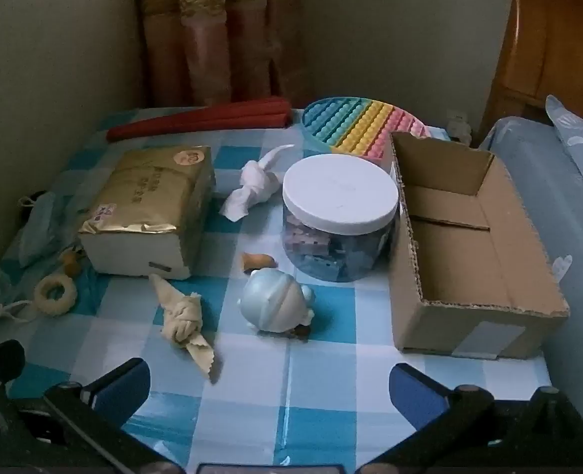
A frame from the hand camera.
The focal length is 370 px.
What's the distance to the point at <17, 84> from the camera position?
Approximately 32.0 centimetres

Of the point at <296, 158> and the point at <414, 24>, which has the smaller depth?
The point at <296, 158>

ok so the point at <535, 27> and the point at <112, 234>, which one is further away from the camera in this shot
The point at <535, 27>

If I'm looking through this camera, how far away is the point at <90, 264>?
Approximately 31.9 centimetres

camera to the point at <30, 267> distance pls
Approximately 31.4 centimetres

